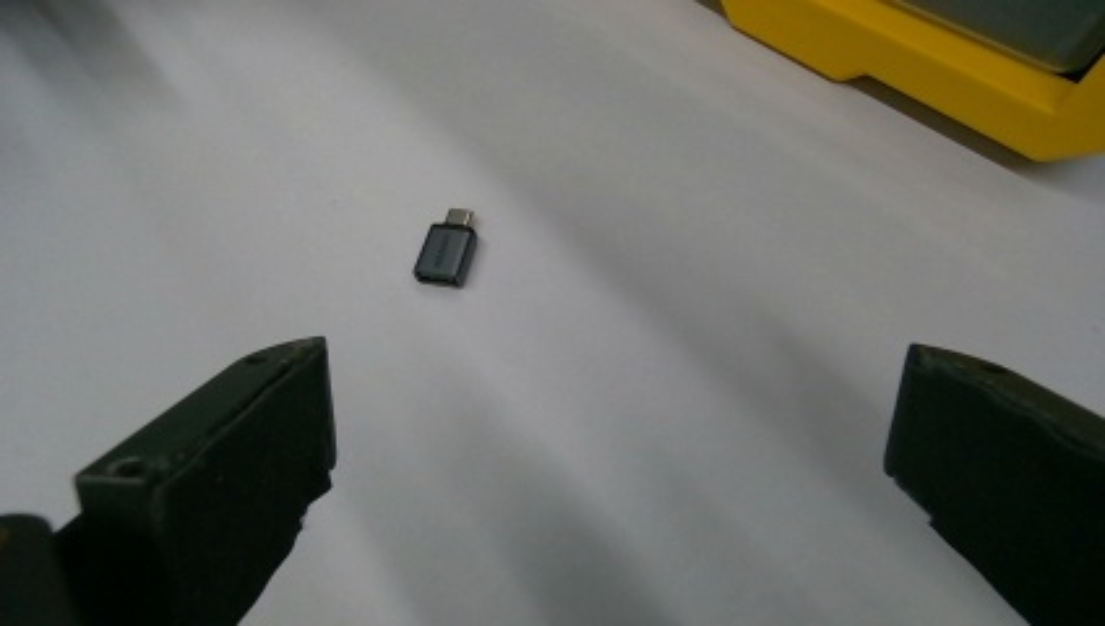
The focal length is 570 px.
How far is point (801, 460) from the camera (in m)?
0.139
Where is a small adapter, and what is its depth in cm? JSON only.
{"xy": [446, 254], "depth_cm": 16.9}
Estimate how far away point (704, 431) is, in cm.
14.4
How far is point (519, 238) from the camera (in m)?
0.179
